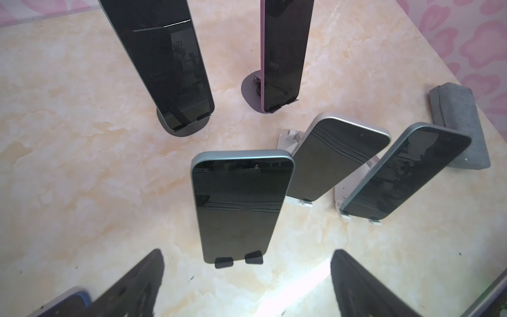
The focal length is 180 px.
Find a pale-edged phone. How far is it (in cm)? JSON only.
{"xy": [240, 181], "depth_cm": 12.4}
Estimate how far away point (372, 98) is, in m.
0.364
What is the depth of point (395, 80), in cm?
38.6
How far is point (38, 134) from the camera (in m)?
0.259
